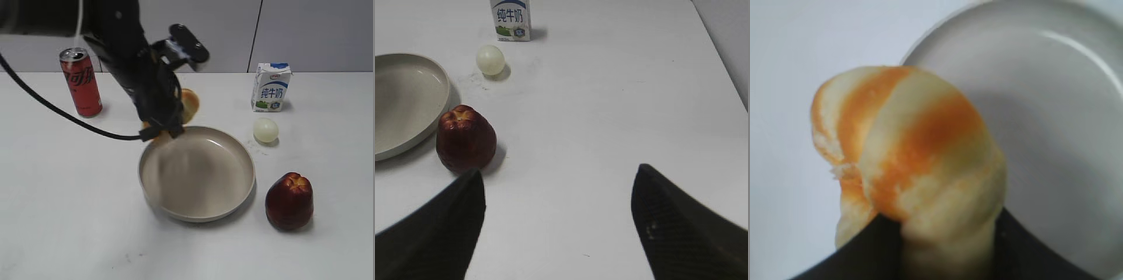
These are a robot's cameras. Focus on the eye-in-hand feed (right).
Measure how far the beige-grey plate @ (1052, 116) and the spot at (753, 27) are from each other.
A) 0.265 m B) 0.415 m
A

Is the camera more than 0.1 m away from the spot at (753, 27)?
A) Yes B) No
A

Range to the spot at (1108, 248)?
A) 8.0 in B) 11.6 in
A

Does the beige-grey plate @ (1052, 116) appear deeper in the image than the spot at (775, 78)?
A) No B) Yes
A

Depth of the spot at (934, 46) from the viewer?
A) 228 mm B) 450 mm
A

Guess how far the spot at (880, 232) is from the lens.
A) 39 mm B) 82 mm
B

